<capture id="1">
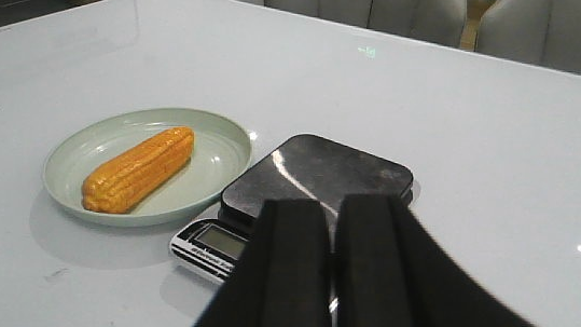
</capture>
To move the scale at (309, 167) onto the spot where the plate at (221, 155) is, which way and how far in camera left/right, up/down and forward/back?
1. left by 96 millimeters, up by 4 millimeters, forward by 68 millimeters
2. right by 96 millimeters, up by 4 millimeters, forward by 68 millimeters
1
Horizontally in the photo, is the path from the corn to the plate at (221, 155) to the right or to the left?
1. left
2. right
2
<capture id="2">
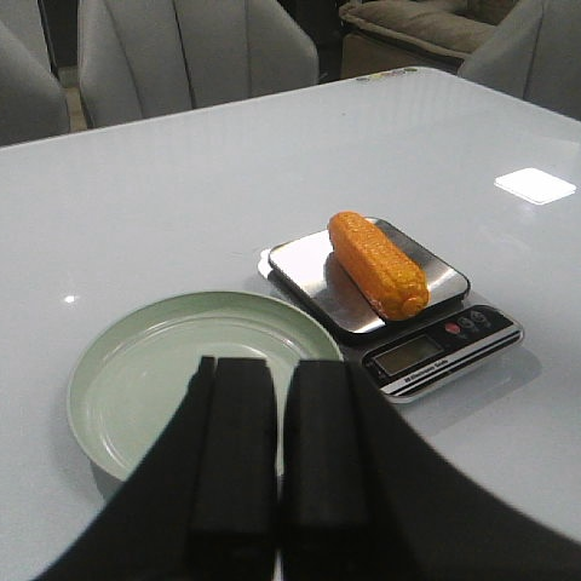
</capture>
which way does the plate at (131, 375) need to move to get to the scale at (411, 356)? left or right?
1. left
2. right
2
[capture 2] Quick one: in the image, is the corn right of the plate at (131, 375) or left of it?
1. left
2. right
2
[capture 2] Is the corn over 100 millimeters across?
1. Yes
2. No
2
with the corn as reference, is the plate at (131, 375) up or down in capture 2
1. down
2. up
1
